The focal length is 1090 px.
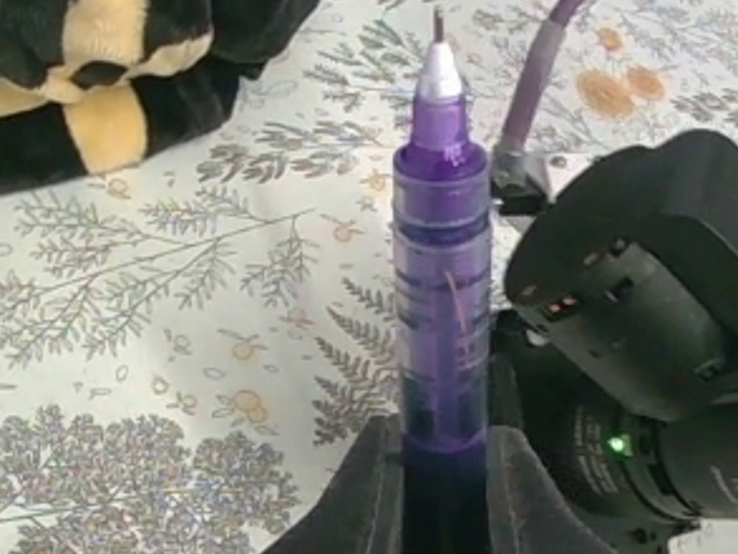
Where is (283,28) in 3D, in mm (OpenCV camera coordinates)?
(-39, -118, 526)

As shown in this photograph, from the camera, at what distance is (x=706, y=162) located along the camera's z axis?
0.261 metres

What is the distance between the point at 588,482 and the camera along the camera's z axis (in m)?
0.352

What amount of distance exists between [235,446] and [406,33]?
29.0 centimetres

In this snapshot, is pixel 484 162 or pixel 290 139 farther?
pixel 290 139

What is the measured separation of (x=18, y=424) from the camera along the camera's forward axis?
428 mm

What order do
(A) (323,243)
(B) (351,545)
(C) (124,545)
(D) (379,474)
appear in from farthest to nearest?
(A) (323,243)
(C) (124,545)
(D) (379,474)
(B) (351,545)

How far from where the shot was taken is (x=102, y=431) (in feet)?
1.439

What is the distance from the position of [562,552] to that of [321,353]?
40.1cm

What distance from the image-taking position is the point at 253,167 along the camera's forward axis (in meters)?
0.541

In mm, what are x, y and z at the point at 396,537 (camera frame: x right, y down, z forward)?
(3, 25, 104)

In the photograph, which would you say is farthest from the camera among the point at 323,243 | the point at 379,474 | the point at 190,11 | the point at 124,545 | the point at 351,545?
the point at 323,243

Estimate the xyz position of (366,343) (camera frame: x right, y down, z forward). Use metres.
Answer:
(0.000, 0.031, 0.507)

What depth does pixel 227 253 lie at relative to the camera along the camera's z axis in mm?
507

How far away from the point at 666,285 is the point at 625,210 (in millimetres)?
22

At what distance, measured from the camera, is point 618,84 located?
686mm

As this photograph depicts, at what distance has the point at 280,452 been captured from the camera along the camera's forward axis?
0.461 m

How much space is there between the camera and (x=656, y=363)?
277 mm

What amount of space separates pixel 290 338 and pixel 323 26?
0.676 ft

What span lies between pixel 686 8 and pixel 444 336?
0.721 m

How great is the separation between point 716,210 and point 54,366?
288 mm

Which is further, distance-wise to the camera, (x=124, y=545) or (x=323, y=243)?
(x=323, y=243)
